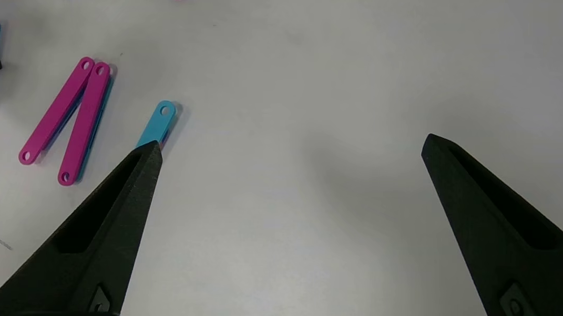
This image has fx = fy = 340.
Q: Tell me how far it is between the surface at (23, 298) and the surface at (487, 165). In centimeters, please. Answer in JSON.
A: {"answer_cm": 29.0}
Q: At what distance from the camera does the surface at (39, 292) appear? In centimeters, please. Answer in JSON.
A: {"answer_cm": 6.9}
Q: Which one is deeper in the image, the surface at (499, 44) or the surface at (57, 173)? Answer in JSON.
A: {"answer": "surface at (57, 173)"}
